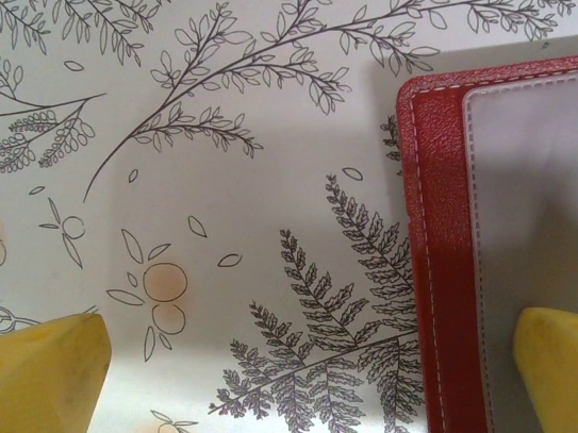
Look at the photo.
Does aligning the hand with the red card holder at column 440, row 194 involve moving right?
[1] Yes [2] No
[1]
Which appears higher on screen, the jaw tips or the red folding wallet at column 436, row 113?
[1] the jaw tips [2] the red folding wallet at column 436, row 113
[2]
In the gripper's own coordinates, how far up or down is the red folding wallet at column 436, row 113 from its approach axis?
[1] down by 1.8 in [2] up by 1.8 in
[2]
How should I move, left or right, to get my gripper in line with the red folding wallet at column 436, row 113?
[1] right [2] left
[1]
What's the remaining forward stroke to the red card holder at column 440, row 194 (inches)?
0.4 in
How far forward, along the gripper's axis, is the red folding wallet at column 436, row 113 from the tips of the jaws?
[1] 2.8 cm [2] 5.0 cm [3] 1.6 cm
[3]
